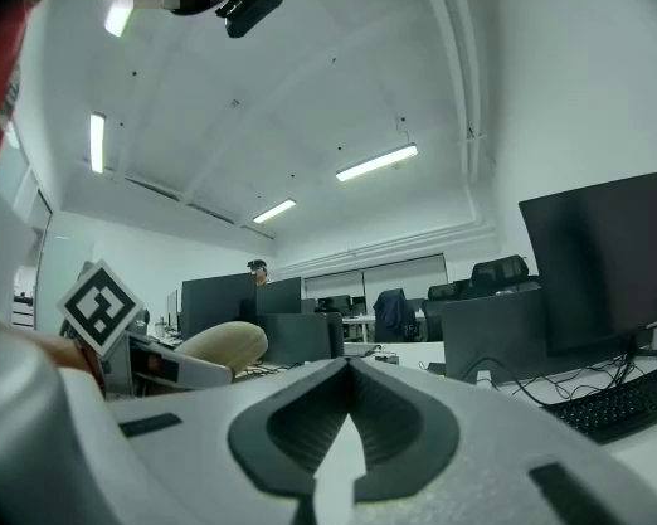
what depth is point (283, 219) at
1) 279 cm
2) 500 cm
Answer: 2
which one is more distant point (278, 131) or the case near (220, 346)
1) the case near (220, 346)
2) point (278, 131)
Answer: 2
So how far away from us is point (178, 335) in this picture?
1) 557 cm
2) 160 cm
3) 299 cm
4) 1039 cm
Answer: 2
